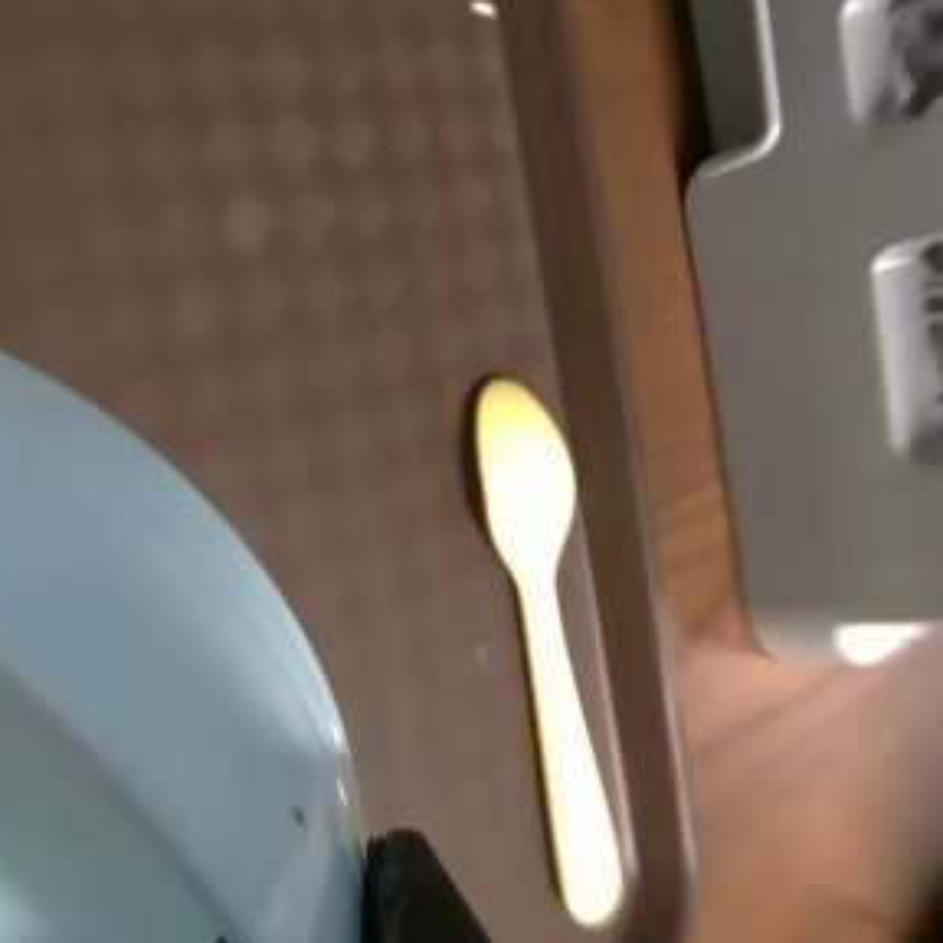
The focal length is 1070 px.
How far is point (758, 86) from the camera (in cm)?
31.3
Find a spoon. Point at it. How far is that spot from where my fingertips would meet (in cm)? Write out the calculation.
Where the fingertips would meet: pixel (329, 882), depth ≈ 9.5 cm
Spoon: pixel (525, 469), depth ≈ 29.3 cm
Forward = object depth - fingertip depth = 29.3 - 9.5 = 19.8 cm
Right of the fingertips ≈ 5.2 cm
Down from the fingertips ≈ -4.4 cm
Straight-line distance = √(forward² + right² + down²) = √(19.8² + 5.2² + (-4.4)²) = 20.9 cm
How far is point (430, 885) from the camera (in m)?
0.079
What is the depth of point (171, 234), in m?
0.240
